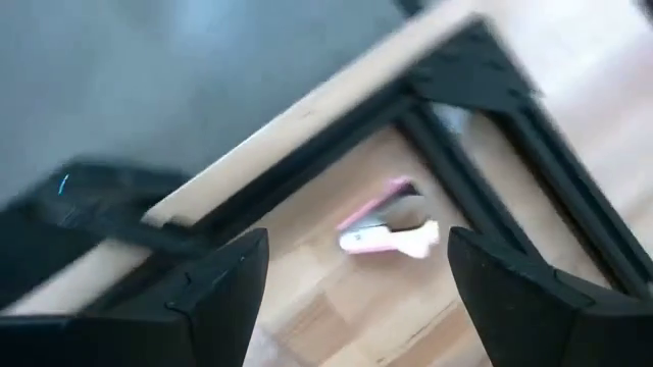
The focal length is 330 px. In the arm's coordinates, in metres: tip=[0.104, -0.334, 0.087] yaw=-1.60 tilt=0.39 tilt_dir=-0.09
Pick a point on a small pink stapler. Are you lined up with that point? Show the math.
Small pink stapler: pixel (388, 226)
Spot straight below the gripper: (345, 217)
Error right in the image ≈ 0.025 m
Error up in the image ≈ -0.004 m
Image right, in the arm's axes = (cos(yaw), sin(yaw)) = (cos(-1.60), sin(-1.60)) = (-0.029, -1.000)
Image up, in the arm's axes = (-sin(yaw), cos(yaw)) = (1.000, -0.029)
Move = error right · image right + error up · image up = 0.025 · (-0.029, -1.000) + (-0.004) · (1.000, -0.029) = (-0.005, -0.025) m
Target = tip + move = (0.104, -0.334) + (-0.005, -0.025) = (0.099, -0.359) m
Length of the move = √((-0.005)² + (-0.025)²) = 0.025 m
Lined up (within 0.02 m)? 0.025 ≥ 0.02, so no
